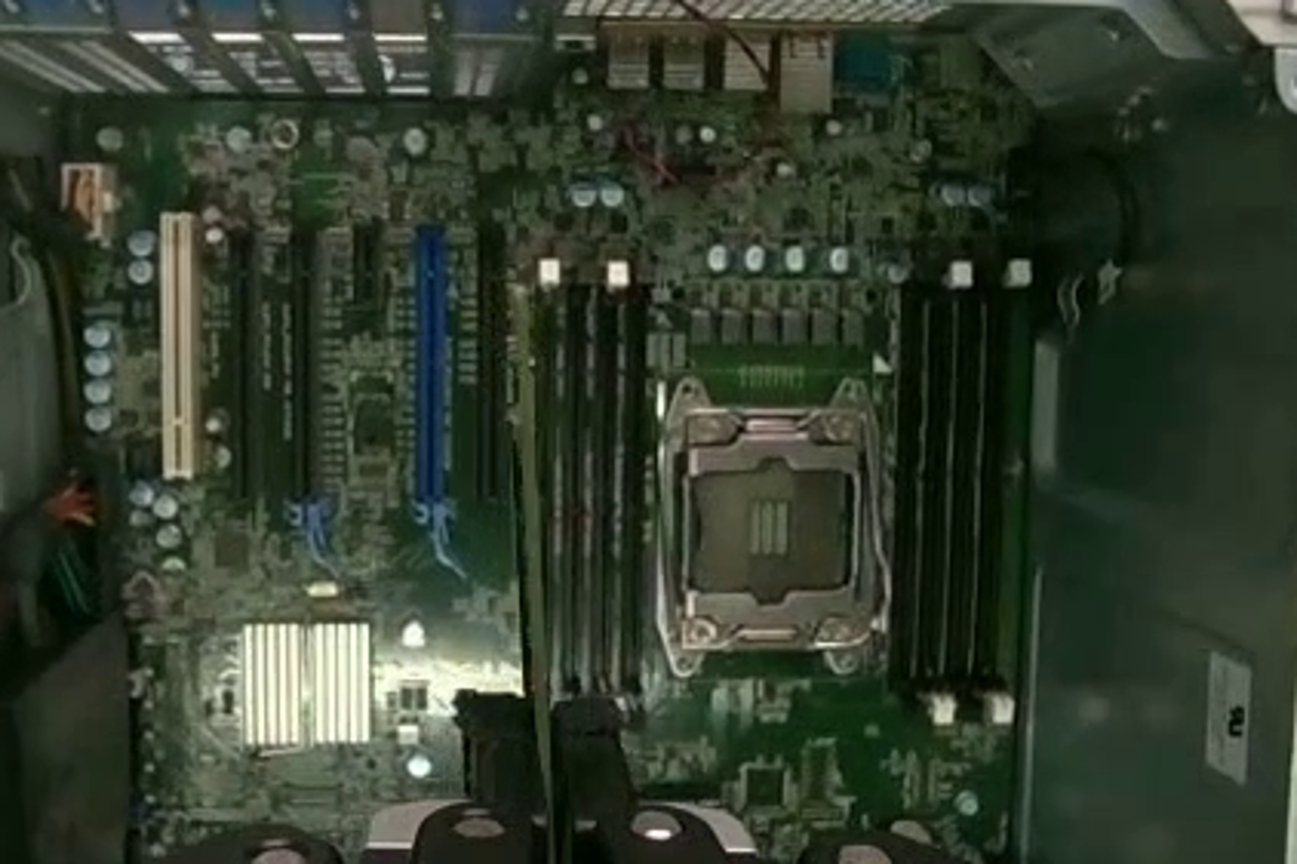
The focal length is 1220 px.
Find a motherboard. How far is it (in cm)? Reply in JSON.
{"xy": [603, 382], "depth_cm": 40.7}
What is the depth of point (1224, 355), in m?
0.307
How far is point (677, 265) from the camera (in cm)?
40.7
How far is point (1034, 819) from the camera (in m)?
0.415
